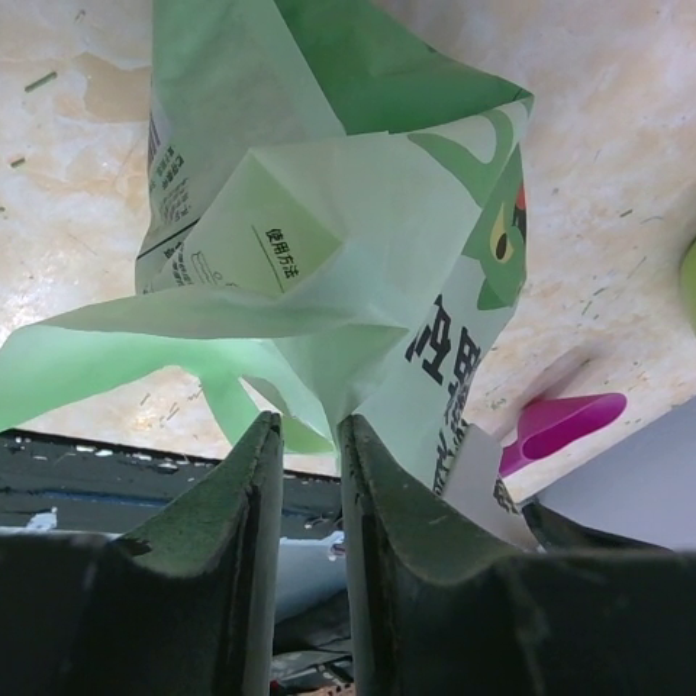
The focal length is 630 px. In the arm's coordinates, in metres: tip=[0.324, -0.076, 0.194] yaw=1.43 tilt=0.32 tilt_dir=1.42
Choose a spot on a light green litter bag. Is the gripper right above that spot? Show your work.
Light green litter bag: pixel (329, 264)
Where the gripper would land: (174, 75)
Gap right in the picture ≈ 0.012 m
Gap up in the picture ≈ 0.029 m (measured parallel to the ground, though from here the point appears below the landing spot)
Picture right, in the arm's axes = (cos(yaw), sin(yaw)) = (cos(1.43), sin(1.43)) = (0.140, 0.990)
Picture up, in the arm's axes = (-sin(yaw), cos(yaw)) = (-0.990, 0.140)
Move = gap right × picture right + gap up × picture up = 0.012 × (0.140, 0.990) + 0.029 × (-0.990, 0.140) = (-0.027, 0.016) m
Target = tip + move = (0.324, -0.076) + (-0.027, 0.016) = (0.297, -0.060) m
Length of the move = √((-0.027)² + 0.016²) = 0.031 m
Lined up (within 0.02 m)? 0.031 ≥ 0.02, so no
